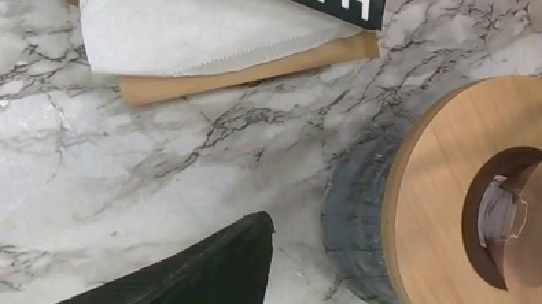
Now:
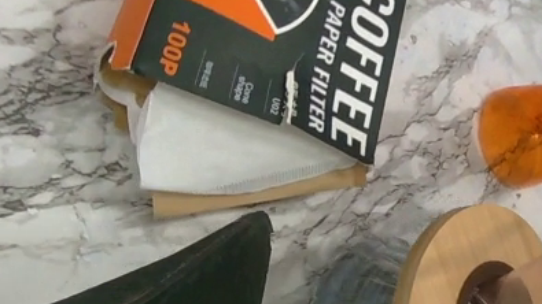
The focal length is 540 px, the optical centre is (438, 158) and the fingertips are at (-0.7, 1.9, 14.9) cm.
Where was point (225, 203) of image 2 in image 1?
[208, 85]
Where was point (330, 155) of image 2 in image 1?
[324, 21]
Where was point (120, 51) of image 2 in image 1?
out of view
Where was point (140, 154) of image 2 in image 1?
[84, 34]
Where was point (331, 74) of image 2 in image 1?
out of view
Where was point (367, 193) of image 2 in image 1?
[396, 63]
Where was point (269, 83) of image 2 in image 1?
out of view
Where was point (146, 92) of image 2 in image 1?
out of view
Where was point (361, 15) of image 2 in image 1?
out of view
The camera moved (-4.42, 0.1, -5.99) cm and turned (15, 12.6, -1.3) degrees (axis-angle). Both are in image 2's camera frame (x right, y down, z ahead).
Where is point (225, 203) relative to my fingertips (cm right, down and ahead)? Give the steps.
Match in image 1: (208, 85)
Lens distortion: small
Without the rotation = (208, 85) rotated by (-15, -12.6, 1.3) degrees = (51, 220)
Shift in x = 51 - 225 = -174 px
Pixels from centre = 51 - 438 = -387 px
Depth = (focal length * move right - pixels from centre * move ahead) / shift = (540 * (-4.42) - (-387) * (-5.99)) / (-174) = (-2386.8 - 2318.13) / (-174) = -4704.93 / (-174) = 27.0 cm
Right of the camera = (x - centre x) * depth / focal length = (225 - 438) * 27.0 / 540 = -10.7 cm
Down from the camera = (y - centre y) * depth / focal length = (203 - 158) * 27.0 / 540 = 2.2 cm
From the fingertips = (right, down, depth) - fingertips = (-10.7, 2.2, 27.0) - (-0.7, 1.9, 14.9) = (-10.0, 0.3, 12.1) cm
Between the fingers? no
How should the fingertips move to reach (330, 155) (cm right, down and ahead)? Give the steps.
Match in image 1: (324, 21)
Lens distortion: small
Without the rotation = (324, 21) rotated by (-15, -12.6, 1.3) degrees = (199, 157)
Shift in x = 199 - 330 = -131 px
Pixels from centre = 199 - 438 = -239 px
Depth = (focal length * move right - pixels from centre * move ahead) / shift = (540 * (-4.42) - (-239) * (-5.99)) / (-131) = (-2386.8 - 1431.61) / (-131) = -3818.41 / (-131) = 29.1 cm
Right of the camera = (x - centre x) * depth / focal length = (330 - 438) * 29.1 / 540 = -5.8 cm
Down from the camera = (y - centre y) * depth / focal length = (155 - 158) * 29.1 / 540 = -0.2 cm
From the fingertips = (right, down, depth) - fingertips = (-5.8, -0.2, 29.1) - (-0.7, 1.9, 14.9) = (-5.1, -2.1, 14.2) cm
Between the fingers? no
